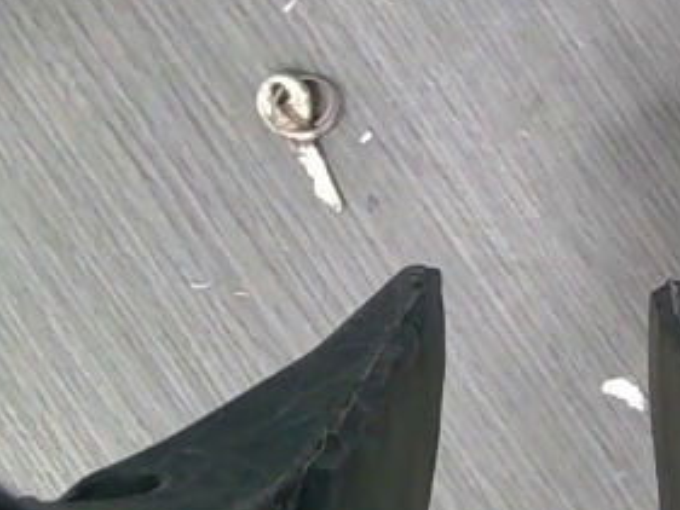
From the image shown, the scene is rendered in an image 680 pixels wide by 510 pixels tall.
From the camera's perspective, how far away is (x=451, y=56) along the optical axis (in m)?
0.23

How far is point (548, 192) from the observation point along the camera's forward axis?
0.23 metres

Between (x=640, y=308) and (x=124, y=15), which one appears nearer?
(x=640, y=308)

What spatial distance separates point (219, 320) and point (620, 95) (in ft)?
0.37

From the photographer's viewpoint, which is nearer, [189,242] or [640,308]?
[640,308]

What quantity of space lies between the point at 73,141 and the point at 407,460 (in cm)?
17.3

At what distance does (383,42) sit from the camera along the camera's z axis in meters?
0.24

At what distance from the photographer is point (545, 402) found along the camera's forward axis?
242 mm

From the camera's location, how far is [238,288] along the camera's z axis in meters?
0.26

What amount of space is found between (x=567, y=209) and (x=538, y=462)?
0.200 ft

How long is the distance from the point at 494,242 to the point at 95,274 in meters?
0.10

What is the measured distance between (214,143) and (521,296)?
0.08 meters

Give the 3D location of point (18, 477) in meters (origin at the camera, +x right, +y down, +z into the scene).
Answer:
(-0.080, 0.056, 0.295)

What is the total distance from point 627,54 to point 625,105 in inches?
0.44

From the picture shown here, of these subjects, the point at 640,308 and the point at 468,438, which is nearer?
the point at 640,308

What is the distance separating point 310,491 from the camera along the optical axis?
7.9 centimetres

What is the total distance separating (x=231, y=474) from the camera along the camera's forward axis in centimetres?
8.4

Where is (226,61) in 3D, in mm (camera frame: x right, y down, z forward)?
(-25, -45, 253)

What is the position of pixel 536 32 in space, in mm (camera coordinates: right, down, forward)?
(43, -49, 225)

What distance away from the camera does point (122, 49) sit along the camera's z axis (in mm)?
261

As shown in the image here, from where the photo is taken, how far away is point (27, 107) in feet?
0.90
